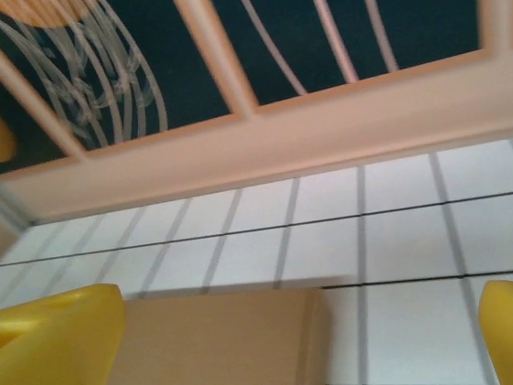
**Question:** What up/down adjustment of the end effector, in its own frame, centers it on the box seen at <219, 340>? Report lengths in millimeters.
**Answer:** down by 218 mm

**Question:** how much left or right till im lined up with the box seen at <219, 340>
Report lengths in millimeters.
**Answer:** left by 71 mm

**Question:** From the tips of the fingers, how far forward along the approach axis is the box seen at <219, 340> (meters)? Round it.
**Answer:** 0.16 m

